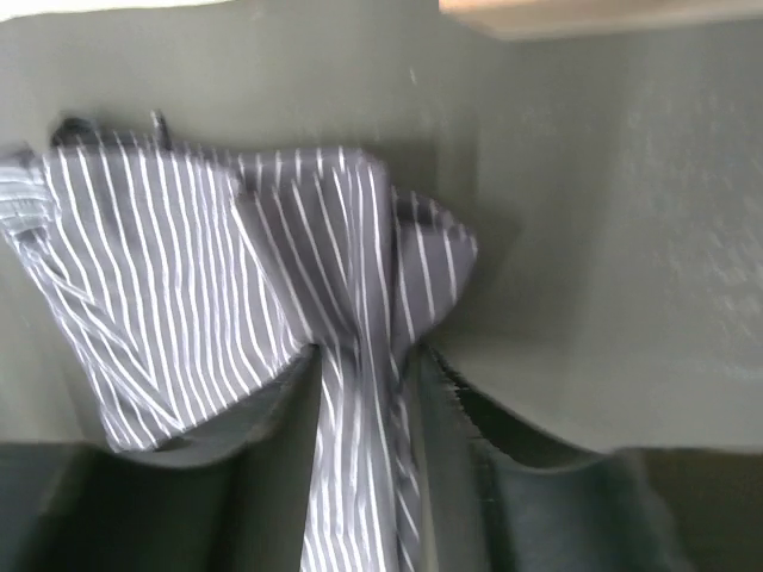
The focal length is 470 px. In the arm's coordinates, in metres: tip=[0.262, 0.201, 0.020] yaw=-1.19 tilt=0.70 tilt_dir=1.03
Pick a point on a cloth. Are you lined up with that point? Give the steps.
Cloth: pixel (192, 267)
Where the gripper would land, going straight down: (369, 353)
Offset right in the image ≈ -0.067 m
Offset up in the image ≈ 0.021 m
Image right, in the arm's axes = (cos(yaw), sin(yaw)) = (cos(-1.19), sin(-1.19)) = (0.372, -0.928)
Image up, in the arm's axes = (-sin(yaw), cos(yaw)) = (0.928, 0.372)
Move = offset right · image right + offset up · image up = -0.067 · (0.372, -0.928) + 0.021 · (0.928, 0.372) = (-0.005, 0.070) m
Target = tip + move = (0.262, 0.201) + (-0.005, 0.070) = (0.257, 0.271) m
Length of the move = √((-0.005)² + 0.070²) = 0.070 m
Lined up (within 0.02 m)? 0.070 ≥ 0.02, so no
